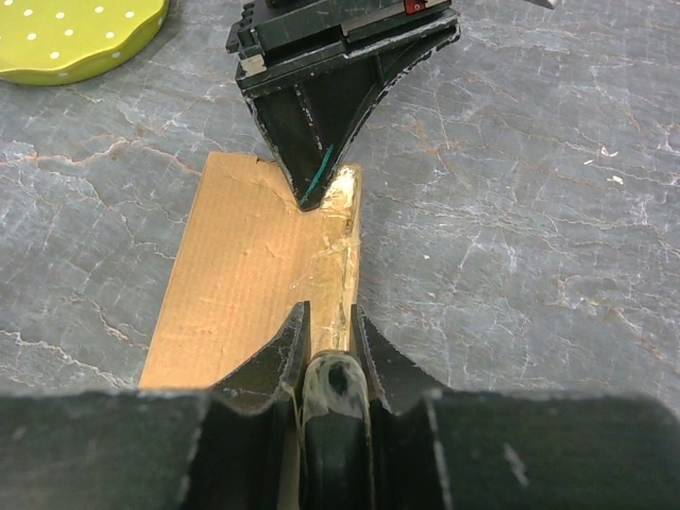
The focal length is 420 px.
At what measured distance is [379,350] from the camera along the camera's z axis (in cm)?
10.6

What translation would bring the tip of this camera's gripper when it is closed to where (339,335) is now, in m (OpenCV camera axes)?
(0.003, 0.020, 0.064)

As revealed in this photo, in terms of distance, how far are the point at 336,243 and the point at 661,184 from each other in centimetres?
24.7

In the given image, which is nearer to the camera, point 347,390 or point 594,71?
point 347,390

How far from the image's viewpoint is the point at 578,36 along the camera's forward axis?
0.36m

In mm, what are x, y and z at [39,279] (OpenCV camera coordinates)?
(-197, 16, 272)

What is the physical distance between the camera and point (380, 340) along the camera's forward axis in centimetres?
11.4

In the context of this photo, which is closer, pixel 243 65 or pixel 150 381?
pixel 243 65

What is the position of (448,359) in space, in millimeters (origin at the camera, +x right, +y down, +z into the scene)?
(66, 62, 247)

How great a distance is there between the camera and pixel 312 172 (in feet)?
0.74

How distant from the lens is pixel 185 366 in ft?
0.68

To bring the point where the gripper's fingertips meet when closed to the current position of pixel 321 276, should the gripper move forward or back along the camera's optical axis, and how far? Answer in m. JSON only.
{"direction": "forward", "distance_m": 0.075}

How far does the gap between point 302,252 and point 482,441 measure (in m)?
0.20

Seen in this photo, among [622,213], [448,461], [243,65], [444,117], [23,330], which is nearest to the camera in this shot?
[448,461]

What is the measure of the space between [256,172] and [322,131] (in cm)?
5.9

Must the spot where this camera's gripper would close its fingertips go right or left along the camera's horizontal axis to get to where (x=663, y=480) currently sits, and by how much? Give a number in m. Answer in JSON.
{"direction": "right", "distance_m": 0.026}

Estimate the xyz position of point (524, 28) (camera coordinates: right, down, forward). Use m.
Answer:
(0.165, -0.202, 0.364)

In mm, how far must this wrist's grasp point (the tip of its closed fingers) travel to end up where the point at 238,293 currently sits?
91

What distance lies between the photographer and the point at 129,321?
0.26 metres

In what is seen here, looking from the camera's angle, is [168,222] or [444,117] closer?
[168,222]

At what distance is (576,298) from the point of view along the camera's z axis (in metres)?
0.26

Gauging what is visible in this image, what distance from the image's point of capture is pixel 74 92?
340 mm

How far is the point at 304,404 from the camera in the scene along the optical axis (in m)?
0.10

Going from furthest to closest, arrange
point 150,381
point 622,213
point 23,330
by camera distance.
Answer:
point 622,213 > point 23,330 > point 150,381

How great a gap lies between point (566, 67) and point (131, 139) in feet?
1.18

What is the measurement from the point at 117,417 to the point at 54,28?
45.2cm

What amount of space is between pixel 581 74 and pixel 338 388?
1.200 feet
